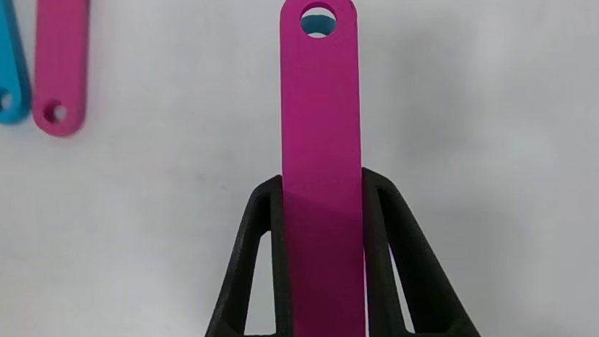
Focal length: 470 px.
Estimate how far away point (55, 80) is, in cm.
17.7
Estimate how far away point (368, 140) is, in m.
0.176
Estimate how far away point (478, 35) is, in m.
0.176
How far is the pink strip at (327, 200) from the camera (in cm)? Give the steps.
Real span ≈ 2.0 cm
Edges: (283, 202), (362, 199)
Span in pixels = √((362 - 283)² + (202 - 199)²) = 79 px
Distance from the camera = focal length × real span / span in pixels = 470 × 2.0 / 79 = 11.9 cm
